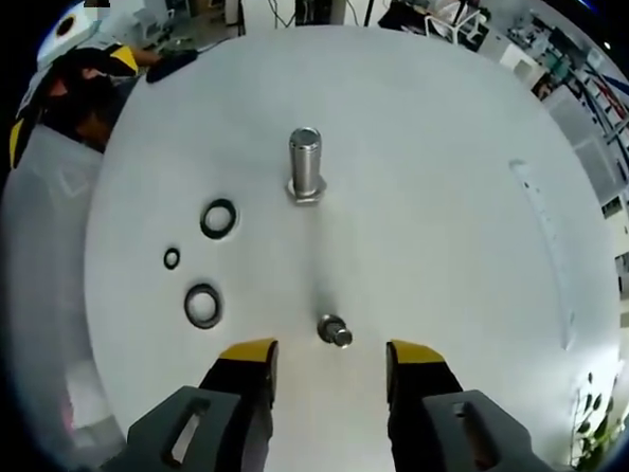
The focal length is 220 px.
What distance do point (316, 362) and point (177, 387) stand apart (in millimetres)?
120

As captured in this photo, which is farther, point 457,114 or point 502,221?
point 457,114

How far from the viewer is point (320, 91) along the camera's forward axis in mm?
233

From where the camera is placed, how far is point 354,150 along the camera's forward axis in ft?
0.66

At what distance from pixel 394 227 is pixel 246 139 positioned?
16.4cm

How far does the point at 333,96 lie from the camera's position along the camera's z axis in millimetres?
230

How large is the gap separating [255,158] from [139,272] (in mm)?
153

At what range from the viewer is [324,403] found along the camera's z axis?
0.426 ft

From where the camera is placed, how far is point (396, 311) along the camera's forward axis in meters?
0.15

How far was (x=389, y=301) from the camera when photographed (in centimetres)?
15.6

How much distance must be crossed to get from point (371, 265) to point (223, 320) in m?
0.12

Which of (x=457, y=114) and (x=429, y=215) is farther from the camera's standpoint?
(x=457, y=114)

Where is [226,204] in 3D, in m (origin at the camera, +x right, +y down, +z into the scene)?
(-0.075, -0.027, 0.179)

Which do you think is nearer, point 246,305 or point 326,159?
point 246,305

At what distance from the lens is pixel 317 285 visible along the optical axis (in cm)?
15.9

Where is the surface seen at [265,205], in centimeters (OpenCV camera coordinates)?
(-4.0, -2.5, 17.9)

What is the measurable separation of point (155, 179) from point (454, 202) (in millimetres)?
306

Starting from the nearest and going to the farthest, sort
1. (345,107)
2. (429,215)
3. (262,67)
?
1. (429,215)
2. (345,107)
3. (262,67)

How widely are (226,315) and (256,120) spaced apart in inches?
7.63

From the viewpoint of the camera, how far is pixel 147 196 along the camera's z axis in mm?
183

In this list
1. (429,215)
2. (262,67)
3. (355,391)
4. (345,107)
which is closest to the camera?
(355,391)

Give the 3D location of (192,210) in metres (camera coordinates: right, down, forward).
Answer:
(-0.108, -0.024, 0.177)

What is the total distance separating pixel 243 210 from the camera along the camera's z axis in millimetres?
178
